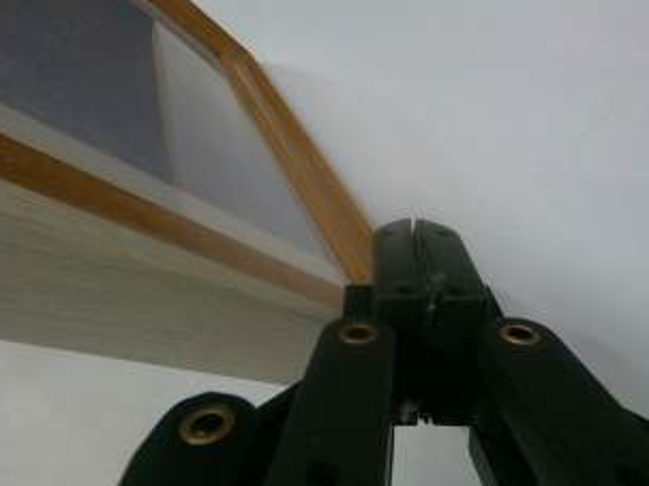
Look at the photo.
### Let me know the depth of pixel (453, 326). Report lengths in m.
About 0.079 m

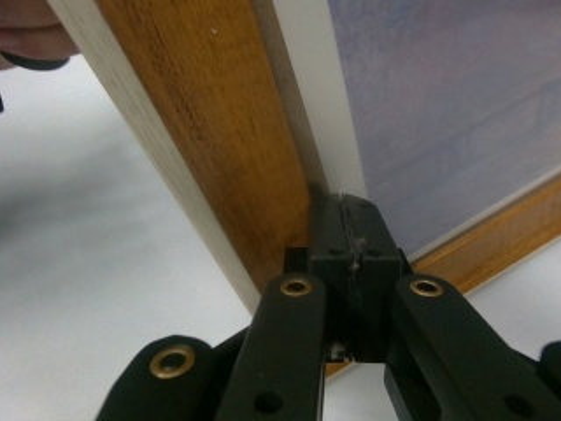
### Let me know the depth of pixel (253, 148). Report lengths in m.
About 0.085 m

